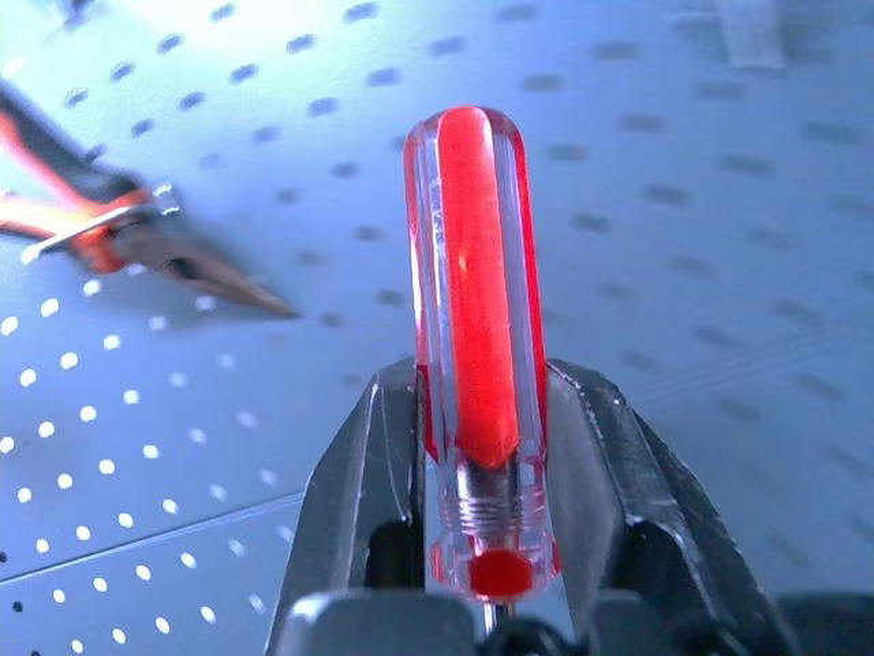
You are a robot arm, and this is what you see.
Does the screwdriver at <471, 287> stretch wider than 0.01 m?
yes
Can you tell how far the screwdriver at <471, 287> is from the camera, in m?
0.094 m
Along whichever side is longest, how long is the screwdriver at <471, 287>, in m?
0.090 m
